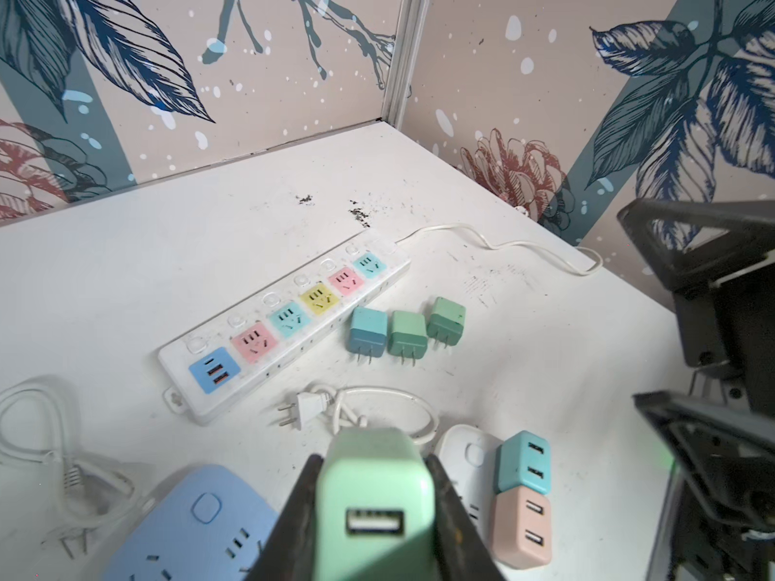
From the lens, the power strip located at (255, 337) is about 32.9 cm away.
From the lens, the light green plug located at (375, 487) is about 6.9 cm away.
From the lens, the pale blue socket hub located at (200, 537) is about 22.5 cm away.
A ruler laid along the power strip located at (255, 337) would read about 30.6 cm.
